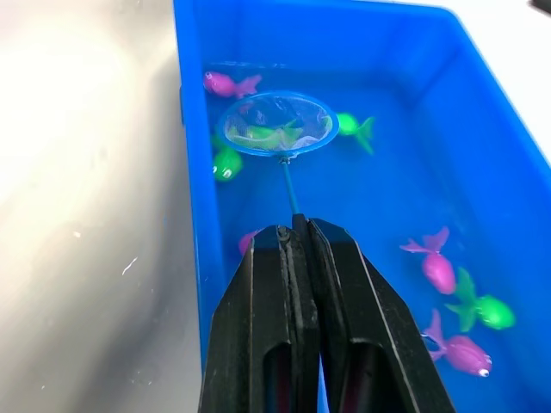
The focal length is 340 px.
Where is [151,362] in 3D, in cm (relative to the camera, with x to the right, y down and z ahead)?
(-5.9, 7.5, 15.9)

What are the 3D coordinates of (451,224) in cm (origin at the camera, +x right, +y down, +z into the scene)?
(11.6, 1.4, 22.0)

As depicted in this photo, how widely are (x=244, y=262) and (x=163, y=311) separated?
0.120 m

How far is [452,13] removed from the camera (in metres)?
0.233

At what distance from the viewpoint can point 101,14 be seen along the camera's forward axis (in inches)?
9.99

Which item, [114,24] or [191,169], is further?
[114,24]

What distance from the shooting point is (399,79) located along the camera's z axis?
10.49 inches

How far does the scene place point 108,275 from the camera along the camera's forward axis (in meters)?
0.175

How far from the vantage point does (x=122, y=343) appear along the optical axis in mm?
161

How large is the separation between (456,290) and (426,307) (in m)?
0.025

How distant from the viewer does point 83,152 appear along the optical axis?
0.202m

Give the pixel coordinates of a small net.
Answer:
[278, 126]

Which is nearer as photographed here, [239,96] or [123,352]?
[123,352]

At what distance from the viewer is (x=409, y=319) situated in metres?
0.061

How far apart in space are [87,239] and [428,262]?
0.191 meters

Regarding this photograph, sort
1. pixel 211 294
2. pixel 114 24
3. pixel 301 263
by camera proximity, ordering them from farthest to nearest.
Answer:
1. pixel 114 24
2. pixel 211 294
3. pixel 301 263

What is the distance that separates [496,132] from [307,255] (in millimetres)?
192

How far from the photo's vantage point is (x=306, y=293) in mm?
66
